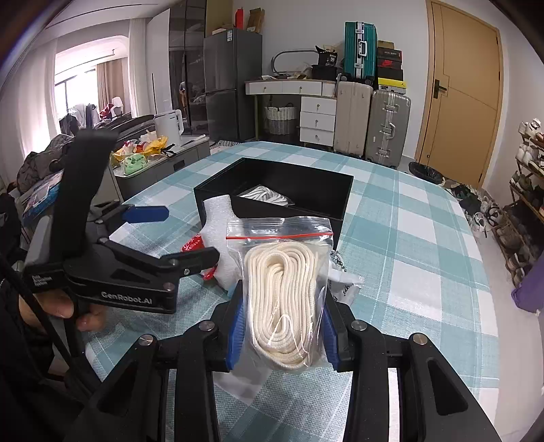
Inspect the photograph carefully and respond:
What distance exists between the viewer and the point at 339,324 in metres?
0.08

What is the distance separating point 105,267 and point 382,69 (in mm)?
2081

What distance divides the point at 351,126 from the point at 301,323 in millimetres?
1914

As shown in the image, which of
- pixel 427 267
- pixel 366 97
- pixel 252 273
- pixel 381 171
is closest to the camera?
pixel 252 273

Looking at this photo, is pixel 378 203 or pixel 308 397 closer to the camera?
pixel 308 397

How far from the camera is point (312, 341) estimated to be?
0.294ft

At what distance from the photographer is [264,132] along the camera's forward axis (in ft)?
7.00

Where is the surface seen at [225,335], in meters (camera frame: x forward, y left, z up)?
(0.075, 0.023, -0.040)

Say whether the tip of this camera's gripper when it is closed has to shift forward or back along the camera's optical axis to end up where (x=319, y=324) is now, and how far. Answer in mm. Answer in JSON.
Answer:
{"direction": "back", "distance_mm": 34}

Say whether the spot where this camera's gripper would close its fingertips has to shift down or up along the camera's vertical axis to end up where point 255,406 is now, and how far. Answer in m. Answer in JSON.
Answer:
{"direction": "down", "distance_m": 0.097}

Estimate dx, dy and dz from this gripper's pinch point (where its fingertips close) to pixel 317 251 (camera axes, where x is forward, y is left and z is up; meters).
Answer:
(0.001, -0.021, 0.027)

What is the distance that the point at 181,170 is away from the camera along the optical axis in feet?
1.53

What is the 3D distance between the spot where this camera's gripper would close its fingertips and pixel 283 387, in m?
0.09

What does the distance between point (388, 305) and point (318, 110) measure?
1.92 meters

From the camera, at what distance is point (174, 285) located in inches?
4.28

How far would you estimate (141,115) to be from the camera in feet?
8.04

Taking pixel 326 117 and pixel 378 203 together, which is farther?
pixel 326 117

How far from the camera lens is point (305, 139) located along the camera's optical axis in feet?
6.22

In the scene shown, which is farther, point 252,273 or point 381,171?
point 381,171

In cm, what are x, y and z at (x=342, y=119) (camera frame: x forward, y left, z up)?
(160.3, -53.5, 103.5)

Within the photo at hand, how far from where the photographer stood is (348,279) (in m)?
0.14

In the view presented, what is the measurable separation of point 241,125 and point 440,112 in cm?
218.6

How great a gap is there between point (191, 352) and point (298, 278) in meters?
0.07

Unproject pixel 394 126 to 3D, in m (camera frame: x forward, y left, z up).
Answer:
(1.381, -0.934, 0.909)

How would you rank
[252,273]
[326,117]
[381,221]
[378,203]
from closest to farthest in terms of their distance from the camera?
[252,273] → [381,221] → [378,203] → [326,117]

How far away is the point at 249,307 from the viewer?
0.345 ft

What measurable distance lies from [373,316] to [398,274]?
0.246 feet
